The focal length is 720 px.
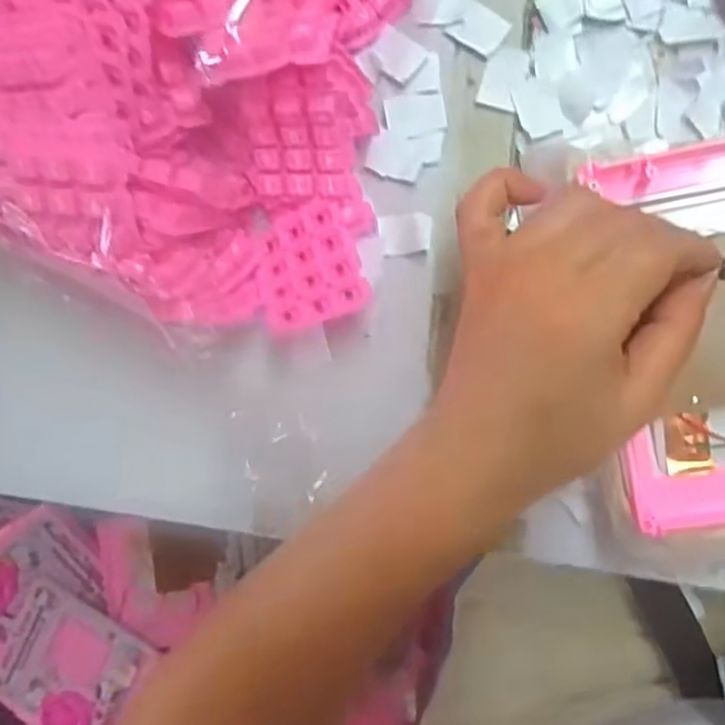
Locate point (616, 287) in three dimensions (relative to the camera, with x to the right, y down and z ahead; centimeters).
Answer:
(8.6, -2.5, 22.7)

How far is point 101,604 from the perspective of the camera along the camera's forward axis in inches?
30.74

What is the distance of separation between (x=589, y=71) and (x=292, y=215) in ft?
0.528

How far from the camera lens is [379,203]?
0.360m

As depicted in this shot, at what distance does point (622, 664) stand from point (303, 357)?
0.248 m

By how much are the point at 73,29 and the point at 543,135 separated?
0.675 ft

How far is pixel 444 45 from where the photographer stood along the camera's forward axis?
1.148 ft

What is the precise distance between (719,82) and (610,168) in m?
0.072

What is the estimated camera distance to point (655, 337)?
0.250m

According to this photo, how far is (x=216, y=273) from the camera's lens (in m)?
0.349

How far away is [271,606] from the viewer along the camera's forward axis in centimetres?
31.4

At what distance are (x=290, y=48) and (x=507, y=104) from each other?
10.9 centimetres

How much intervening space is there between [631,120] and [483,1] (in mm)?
93

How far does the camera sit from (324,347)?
369 millimetres

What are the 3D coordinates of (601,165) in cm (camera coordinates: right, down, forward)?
(11.0, -8.9, 30.8)

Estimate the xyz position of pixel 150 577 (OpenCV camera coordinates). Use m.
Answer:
(-0.204, 0.216, 0.772)

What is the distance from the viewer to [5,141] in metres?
0.312

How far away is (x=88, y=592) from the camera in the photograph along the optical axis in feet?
2.567
